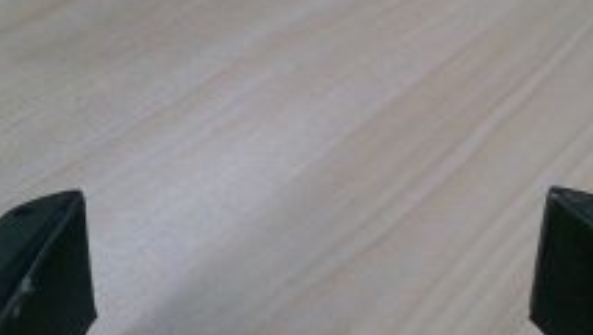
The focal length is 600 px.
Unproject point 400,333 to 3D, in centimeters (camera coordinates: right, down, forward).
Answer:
(2.5, 4.1, 15.0)

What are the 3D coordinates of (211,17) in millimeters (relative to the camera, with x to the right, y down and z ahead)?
(-26, -46, 184)

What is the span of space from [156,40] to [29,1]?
0.125 feet

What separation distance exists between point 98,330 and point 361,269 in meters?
0.067

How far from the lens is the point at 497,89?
0.652ft

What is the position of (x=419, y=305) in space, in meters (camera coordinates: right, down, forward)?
(0.031, 0.035, 0.155)

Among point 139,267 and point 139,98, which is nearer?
point 139,267

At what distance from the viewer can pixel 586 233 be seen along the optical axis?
0.087 metres

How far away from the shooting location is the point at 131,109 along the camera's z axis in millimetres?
161

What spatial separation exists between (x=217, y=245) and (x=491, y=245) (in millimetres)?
76

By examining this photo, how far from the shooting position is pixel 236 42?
181mm

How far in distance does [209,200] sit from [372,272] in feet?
0.151

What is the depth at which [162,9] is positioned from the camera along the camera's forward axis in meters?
0.180

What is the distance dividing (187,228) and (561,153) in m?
0.119

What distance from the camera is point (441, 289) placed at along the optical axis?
0.158m

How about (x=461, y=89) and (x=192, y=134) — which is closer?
(x=192, y=134)

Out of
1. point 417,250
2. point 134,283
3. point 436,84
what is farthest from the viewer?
point 436,84

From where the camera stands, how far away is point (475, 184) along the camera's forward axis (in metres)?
0.178

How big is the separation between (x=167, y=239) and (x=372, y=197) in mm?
57

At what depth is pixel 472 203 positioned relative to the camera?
174 mm

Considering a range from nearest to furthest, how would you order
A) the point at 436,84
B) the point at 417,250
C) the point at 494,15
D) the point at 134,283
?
the point at 134,283
the point at 417,250
the point at 436,84
the point at 494,15

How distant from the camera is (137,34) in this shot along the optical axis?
173 millimetres

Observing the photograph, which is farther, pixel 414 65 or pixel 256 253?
pixel 414 65
